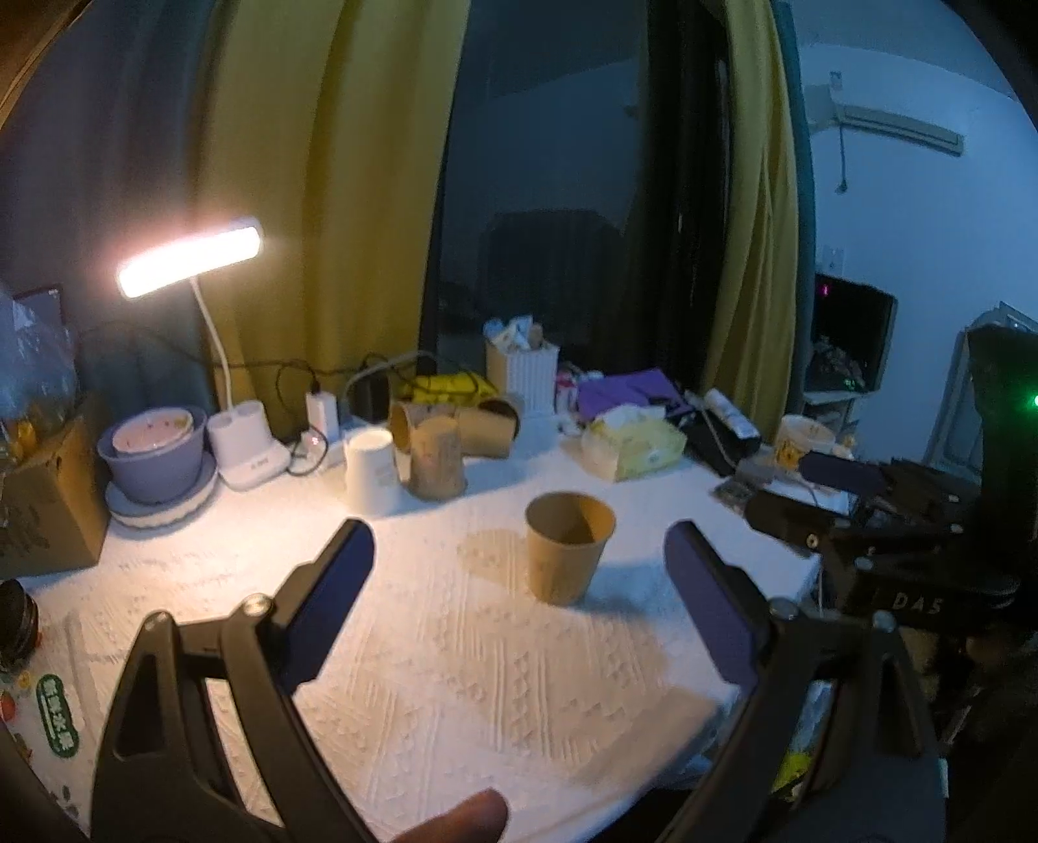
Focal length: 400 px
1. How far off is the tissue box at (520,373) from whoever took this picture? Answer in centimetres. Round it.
63 centimetres.
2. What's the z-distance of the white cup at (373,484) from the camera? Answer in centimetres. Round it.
40 centimetres.
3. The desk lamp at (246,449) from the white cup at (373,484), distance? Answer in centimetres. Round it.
21 centimetres.
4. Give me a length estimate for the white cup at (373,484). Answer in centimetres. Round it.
9 centimetres.
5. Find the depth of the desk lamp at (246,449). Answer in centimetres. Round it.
44 centimetres.
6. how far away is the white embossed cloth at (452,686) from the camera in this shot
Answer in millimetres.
235 millimetres.
